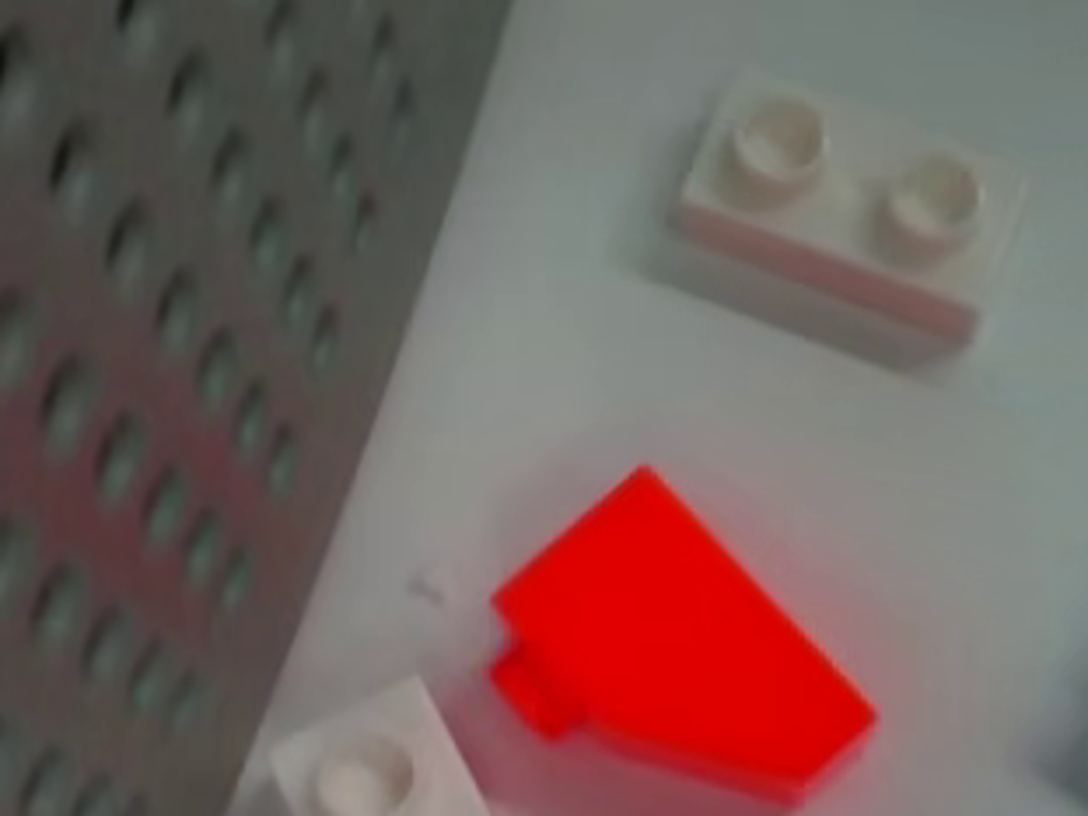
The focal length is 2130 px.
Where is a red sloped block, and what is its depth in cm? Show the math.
Pixel: (645, 635)
Edges: (548, 550), (777, 796)
Apparent span = √((777 - 548)² + (796 - 550)²) = 336 px
True span ≈ 3.0 cm
Depth = focal length · true span / apparent span = 2130 · 3.0 / 336 = 19.0 cm
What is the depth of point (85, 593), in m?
0.138
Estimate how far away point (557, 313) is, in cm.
21.2
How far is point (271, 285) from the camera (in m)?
0.154
